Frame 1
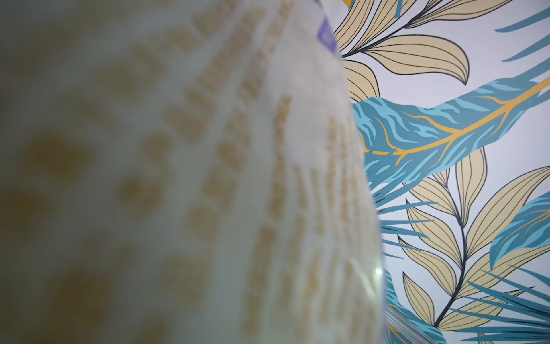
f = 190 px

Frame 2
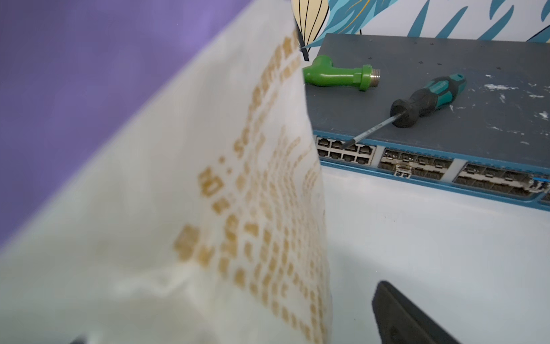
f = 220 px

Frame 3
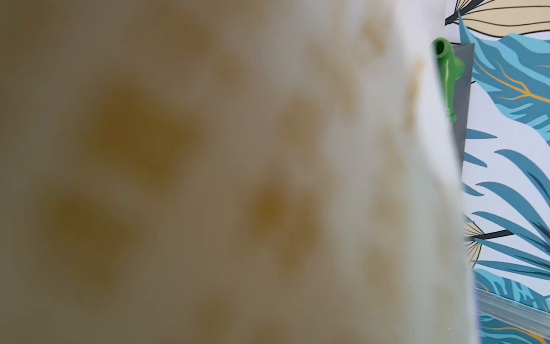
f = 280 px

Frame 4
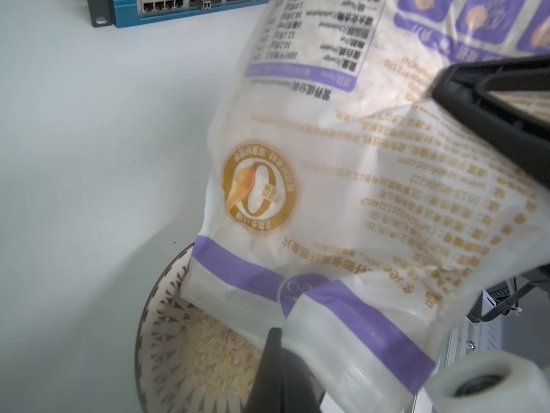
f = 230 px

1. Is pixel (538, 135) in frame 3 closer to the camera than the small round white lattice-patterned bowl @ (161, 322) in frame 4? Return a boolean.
False
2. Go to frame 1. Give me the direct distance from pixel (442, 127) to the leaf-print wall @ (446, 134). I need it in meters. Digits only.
0.017
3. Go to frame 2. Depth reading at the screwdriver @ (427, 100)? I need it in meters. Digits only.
0.227
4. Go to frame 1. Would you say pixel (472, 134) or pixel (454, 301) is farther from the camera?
pixel (454, 301)
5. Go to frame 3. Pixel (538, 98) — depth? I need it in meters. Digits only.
0.423
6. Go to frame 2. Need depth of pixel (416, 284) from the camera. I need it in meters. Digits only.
0.181
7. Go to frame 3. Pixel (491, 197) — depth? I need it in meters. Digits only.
0.512
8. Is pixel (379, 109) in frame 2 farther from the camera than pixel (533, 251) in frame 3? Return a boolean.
False
